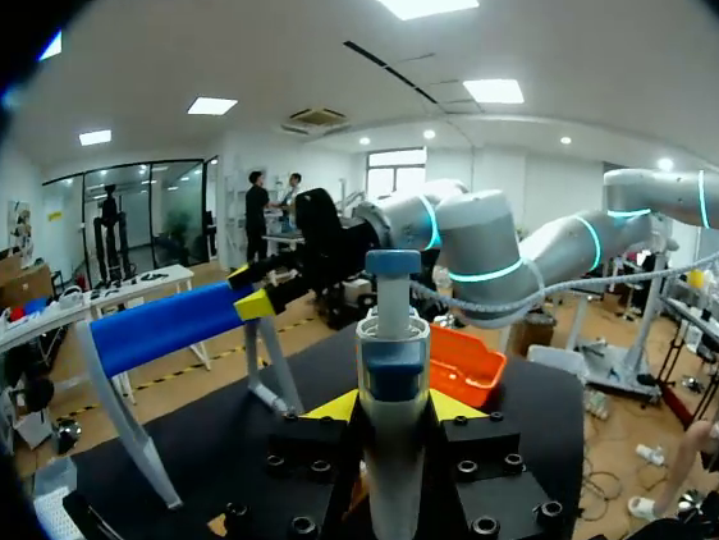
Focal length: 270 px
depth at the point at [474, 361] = 57 centimetres
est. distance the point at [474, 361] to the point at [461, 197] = 43 centimetres
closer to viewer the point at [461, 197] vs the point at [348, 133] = The point at [461, 197]
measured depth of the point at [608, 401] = 115 centimetres
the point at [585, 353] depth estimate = 159 centimetres
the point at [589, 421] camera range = 104 centimetres
